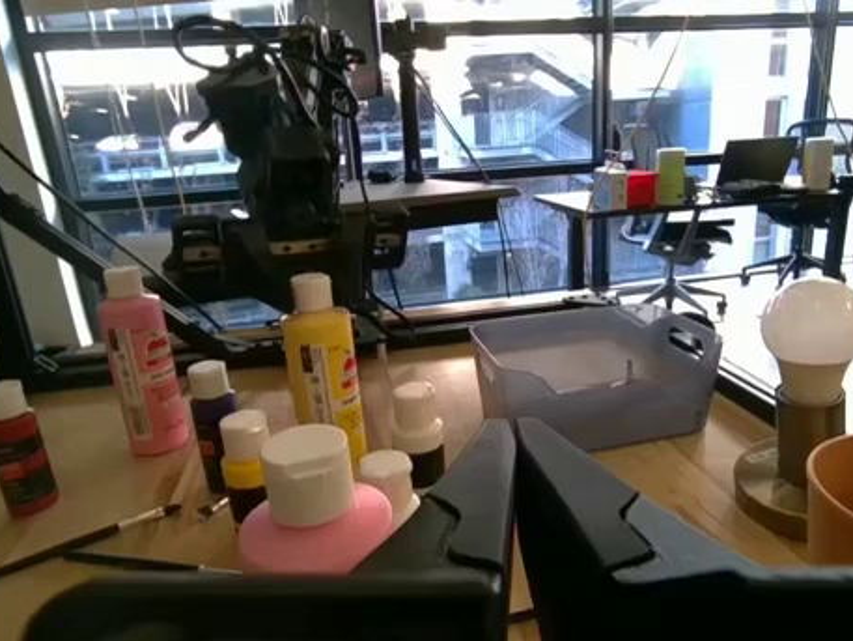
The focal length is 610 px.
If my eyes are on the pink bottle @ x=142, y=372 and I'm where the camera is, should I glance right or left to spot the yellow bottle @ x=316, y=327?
right

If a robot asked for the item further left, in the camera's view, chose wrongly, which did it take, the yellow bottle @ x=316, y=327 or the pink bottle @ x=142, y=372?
the yellow bottle

